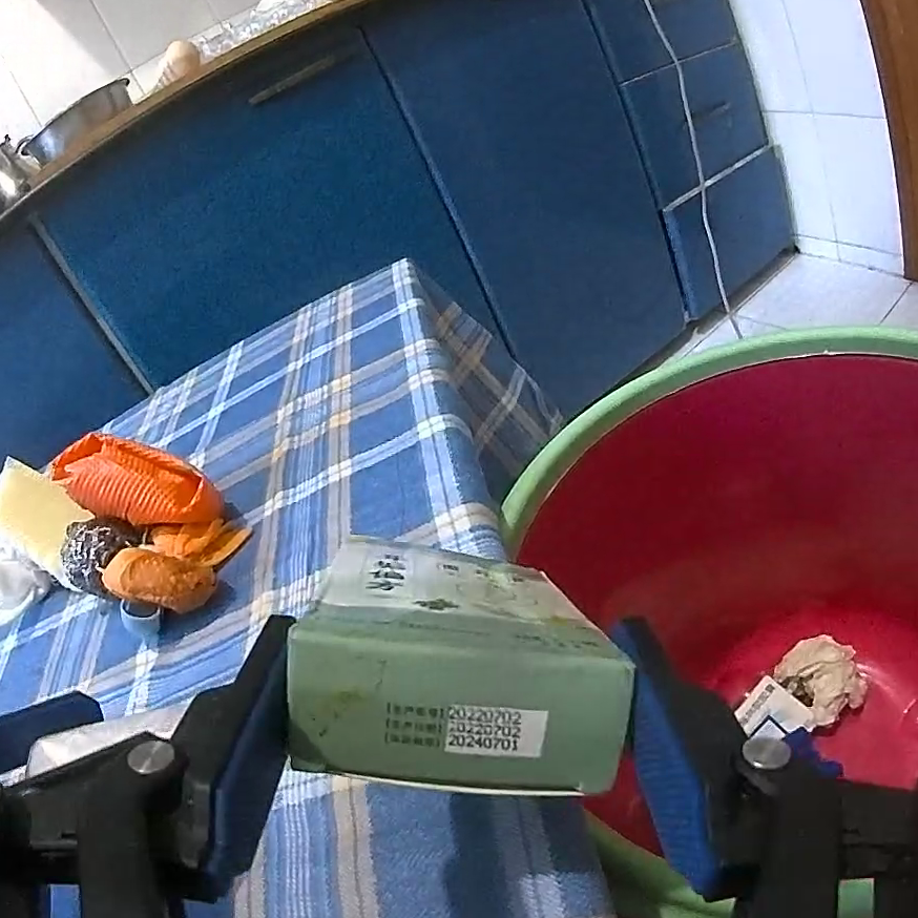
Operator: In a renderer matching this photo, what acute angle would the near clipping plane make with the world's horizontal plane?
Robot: 56 deg
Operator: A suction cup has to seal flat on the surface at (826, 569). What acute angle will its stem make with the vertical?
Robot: 90 deg
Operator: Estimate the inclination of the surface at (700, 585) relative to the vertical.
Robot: 1 deg
